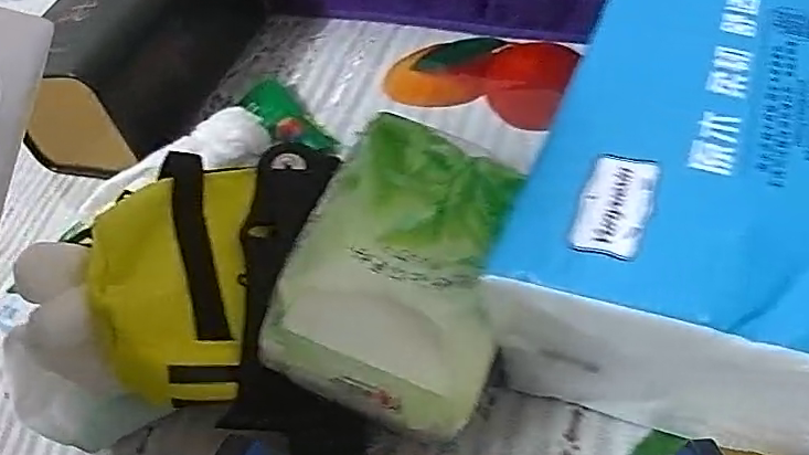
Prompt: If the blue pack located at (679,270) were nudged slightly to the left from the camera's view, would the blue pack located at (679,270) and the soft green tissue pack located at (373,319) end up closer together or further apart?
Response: closer together

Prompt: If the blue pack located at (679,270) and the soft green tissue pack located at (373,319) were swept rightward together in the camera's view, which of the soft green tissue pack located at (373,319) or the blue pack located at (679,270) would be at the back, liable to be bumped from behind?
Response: the soft green tissue pack

